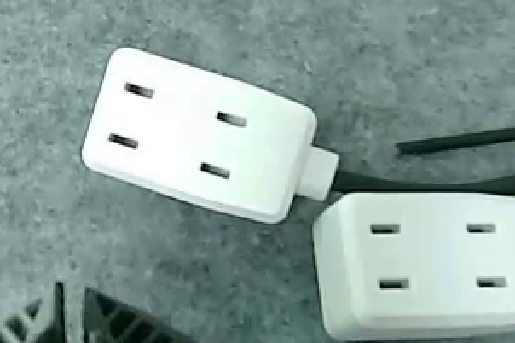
Jaw opening for the white plug located at (195, 135)? A rough figure will do.
Answer: Probably around 3cm.
longest dimension the white plug located at (195, 135)
A rough figure will do.
Answer: 6cm end to end.
Could you estimate how far the white rectangular outlet socket block located at (415, 267) is from the camera? A rough figure will do.
Answer: Its depth is about 16cm.
The white rectangular outlet socket block located at (415, 267) from the white plug located at (195, 135), distance? A rough figure will do.
Answer: Looks like 5cm.
